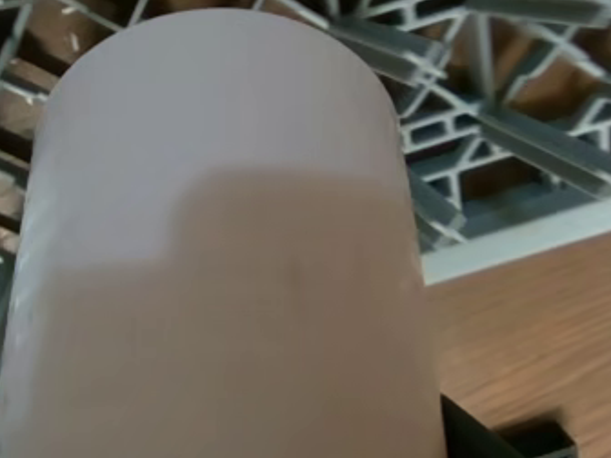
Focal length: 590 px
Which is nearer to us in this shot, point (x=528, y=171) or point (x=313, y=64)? Point (x=313, y=64)
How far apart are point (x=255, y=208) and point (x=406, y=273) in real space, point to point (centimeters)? 2.7 centimetres
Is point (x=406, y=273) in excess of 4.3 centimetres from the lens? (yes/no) Yes
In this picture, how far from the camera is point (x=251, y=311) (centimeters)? 7.0 centimetres
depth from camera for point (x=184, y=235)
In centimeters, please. 7.2 centimetres
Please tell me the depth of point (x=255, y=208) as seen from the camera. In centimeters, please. 7.5 centimetres
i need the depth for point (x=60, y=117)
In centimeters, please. 8.9 centimetres
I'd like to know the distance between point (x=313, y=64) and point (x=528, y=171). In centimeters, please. 23.1 centimetres
